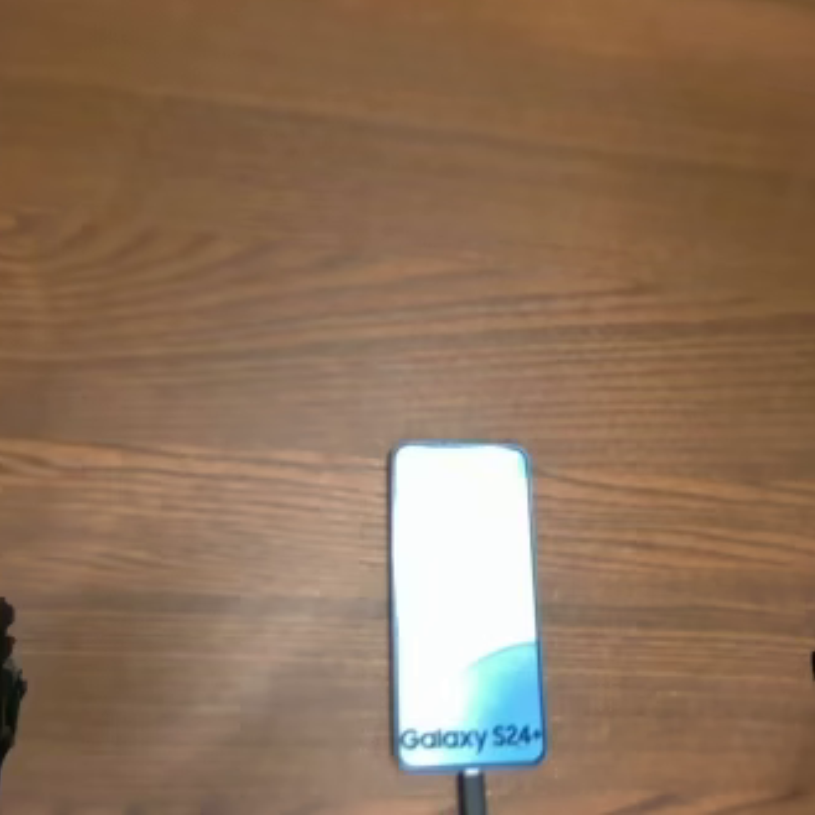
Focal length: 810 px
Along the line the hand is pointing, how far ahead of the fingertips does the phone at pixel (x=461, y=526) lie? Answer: 269 millimeters
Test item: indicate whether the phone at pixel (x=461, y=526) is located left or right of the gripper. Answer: right
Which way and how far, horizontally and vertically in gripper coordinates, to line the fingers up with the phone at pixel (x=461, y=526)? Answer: right by 32 millimeters, down by 184 millimeters
